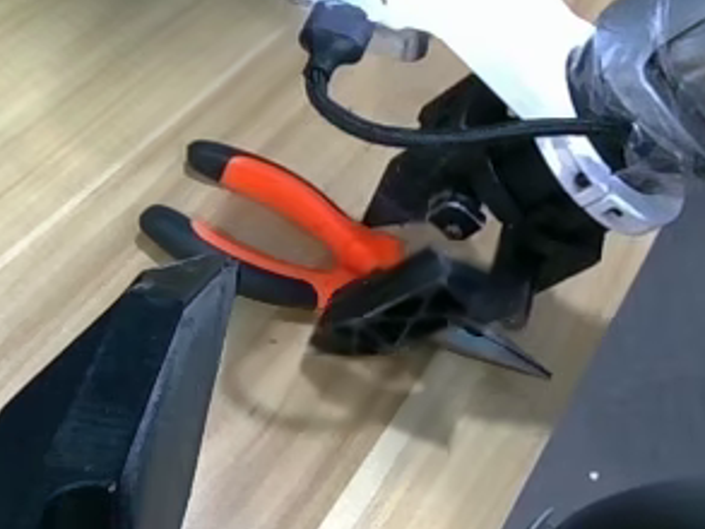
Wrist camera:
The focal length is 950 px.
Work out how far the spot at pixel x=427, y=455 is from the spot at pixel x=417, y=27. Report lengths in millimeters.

153 mm.

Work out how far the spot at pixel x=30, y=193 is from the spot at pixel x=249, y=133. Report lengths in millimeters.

91 mm.

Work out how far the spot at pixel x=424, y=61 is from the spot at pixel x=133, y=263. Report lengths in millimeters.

183 mm.

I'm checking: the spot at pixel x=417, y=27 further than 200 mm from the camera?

Yes.

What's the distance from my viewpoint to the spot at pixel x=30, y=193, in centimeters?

36 cm.

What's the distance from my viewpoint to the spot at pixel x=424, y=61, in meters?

0.46 m.

